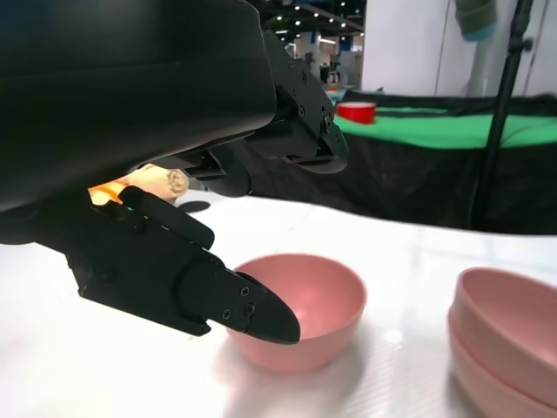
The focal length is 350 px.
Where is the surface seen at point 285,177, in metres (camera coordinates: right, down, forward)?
(0.008, -0.081, 0.883)

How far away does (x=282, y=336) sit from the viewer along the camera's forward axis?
125 mm

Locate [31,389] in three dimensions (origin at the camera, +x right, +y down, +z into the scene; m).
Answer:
(-0.179, 0.129, 0.244)

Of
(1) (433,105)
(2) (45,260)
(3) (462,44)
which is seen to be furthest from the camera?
(3) (462,44)

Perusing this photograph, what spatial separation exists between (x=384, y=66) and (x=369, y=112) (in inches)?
44.41

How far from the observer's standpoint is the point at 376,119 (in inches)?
34.61

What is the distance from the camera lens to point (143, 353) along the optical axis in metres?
0.275

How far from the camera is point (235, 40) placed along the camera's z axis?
3.07 inches

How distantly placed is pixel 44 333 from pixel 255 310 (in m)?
0.283

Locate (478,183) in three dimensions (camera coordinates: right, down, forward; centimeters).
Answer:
(43.2, -5.7, 75.9)

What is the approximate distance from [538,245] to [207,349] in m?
0.437

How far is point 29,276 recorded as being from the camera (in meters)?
0.392

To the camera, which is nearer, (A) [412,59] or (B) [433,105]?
(B) [433,105]

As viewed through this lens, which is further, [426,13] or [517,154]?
[426,13]

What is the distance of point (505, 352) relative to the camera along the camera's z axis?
183 mm

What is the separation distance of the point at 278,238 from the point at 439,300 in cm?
22.0

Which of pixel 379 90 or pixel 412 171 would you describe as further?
pixel 379 90

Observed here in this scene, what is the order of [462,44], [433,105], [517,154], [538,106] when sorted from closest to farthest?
[517,154], [538,106], [433,105], [462,44]

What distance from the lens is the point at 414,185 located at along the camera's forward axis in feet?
2.633

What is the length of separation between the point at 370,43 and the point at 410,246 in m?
1.684

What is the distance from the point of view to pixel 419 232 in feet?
1.616

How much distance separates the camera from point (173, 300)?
94mm

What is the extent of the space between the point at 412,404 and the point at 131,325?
23.8 cm
